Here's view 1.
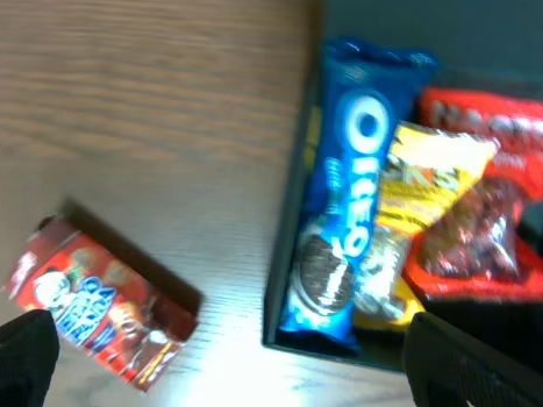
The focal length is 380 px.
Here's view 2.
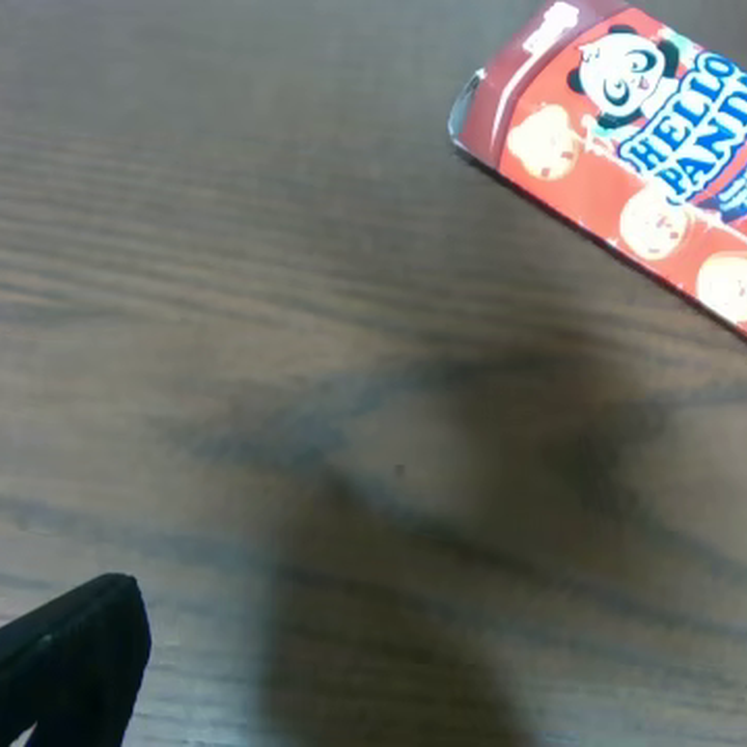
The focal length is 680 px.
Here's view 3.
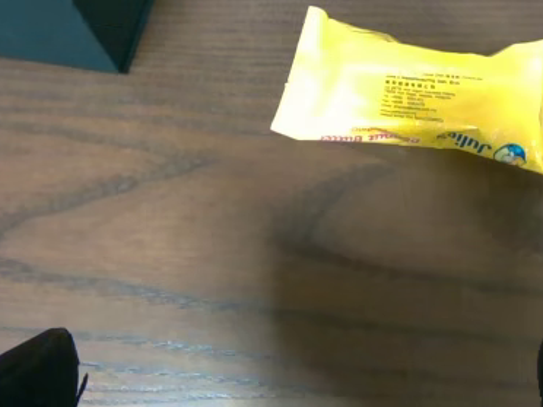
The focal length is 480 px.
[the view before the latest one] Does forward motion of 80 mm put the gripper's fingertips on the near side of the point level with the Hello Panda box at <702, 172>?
Yes.

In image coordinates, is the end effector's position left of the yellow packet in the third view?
Yes.

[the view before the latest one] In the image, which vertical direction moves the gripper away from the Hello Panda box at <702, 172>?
down

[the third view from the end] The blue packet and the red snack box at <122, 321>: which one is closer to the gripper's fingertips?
blue packet

